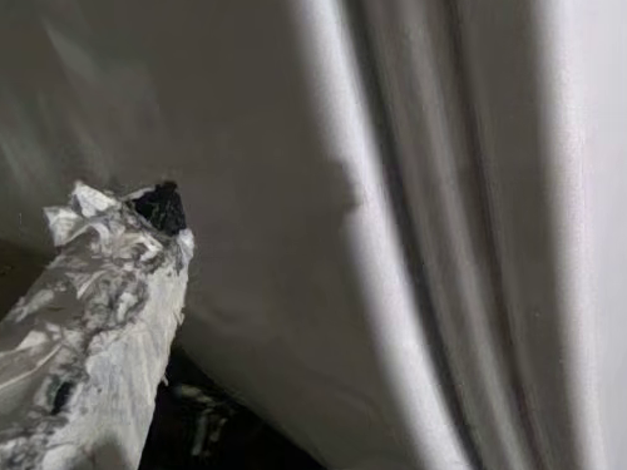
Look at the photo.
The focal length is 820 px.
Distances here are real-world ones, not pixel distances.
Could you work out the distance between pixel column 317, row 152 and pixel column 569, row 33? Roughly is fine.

2 inches.

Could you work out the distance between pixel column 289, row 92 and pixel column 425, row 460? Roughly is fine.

5 inches.

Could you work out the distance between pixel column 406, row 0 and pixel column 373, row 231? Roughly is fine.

2 inches.

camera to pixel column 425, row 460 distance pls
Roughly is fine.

9 inches.

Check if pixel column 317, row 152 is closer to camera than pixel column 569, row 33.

No.

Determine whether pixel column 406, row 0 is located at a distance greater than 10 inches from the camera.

No.

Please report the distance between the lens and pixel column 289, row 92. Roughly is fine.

7 inches.

